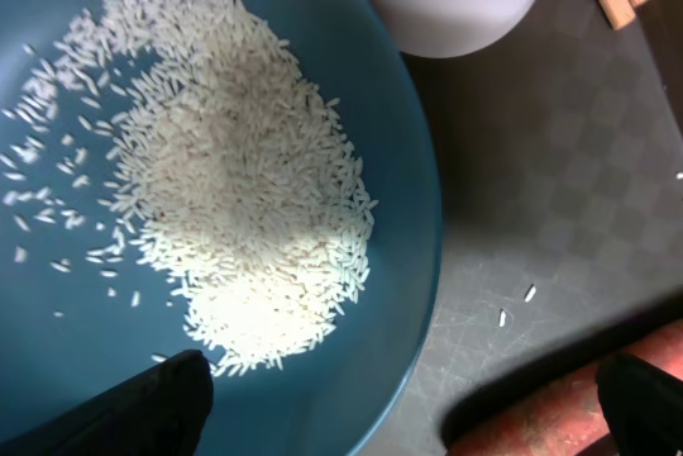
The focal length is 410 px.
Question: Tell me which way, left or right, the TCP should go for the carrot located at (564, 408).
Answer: right

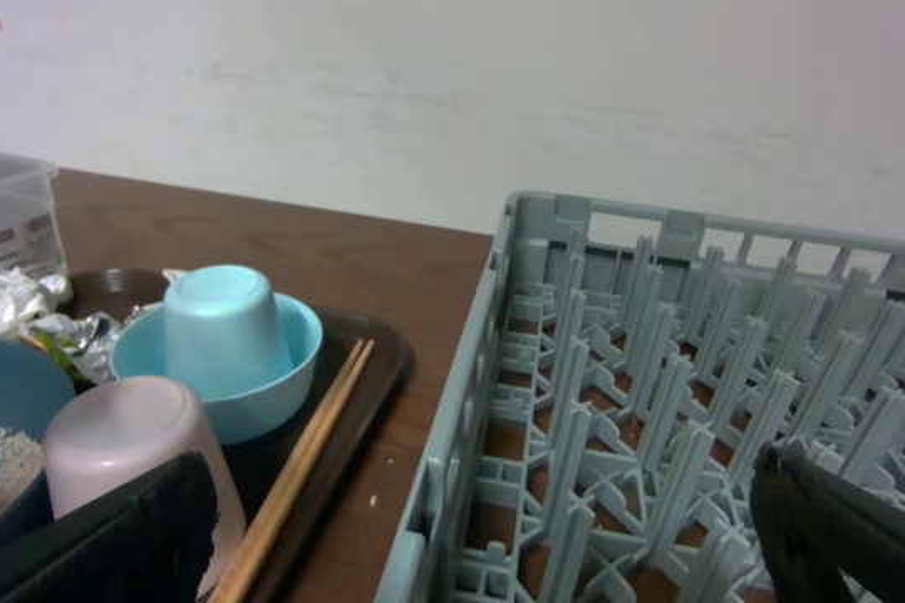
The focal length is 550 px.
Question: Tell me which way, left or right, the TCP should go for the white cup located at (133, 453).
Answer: left

